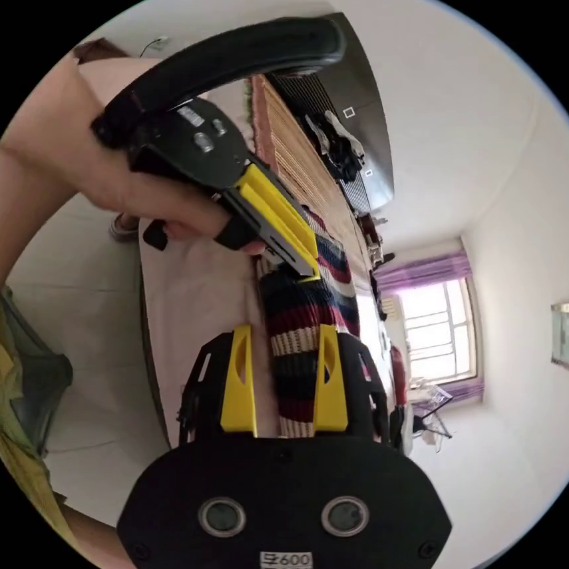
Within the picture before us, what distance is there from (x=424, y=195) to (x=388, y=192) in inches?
31.56

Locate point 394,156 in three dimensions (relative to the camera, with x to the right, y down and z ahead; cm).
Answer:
(132.8, -160.5, 181.1)

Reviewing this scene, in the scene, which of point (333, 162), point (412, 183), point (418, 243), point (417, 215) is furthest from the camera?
point (418, 243)

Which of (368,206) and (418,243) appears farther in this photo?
(418,243)

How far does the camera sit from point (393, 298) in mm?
4954

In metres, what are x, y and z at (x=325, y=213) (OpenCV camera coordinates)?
(0.173, -0.300, 0.765)

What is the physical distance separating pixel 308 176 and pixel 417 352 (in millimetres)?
5985

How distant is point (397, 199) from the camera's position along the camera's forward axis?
2701 mm

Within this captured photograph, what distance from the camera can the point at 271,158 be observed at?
0.397 meters

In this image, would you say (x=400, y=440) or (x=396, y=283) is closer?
(x=400, y=440)

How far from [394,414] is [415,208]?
11.563ft

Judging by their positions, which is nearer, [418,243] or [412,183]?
[412,183]

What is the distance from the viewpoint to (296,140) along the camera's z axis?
0.750 meters

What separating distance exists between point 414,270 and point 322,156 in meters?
4.863

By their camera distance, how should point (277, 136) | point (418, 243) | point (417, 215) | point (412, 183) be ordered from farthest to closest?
1. point (418, 243)
2. point (417, 215)
3. point (412, 183)
4. point (277, 136)

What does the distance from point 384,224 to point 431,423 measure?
422.6 cm

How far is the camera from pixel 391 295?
196.07 inches

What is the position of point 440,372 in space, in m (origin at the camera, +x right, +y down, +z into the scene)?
(4.700, 2.483, 4.084)

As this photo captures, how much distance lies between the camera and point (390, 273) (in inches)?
193.93

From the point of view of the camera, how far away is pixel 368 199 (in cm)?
258.7

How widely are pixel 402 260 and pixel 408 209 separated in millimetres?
2285

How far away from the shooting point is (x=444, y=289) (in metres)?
4.361

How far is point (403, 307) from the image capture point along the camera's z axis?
493.8cm
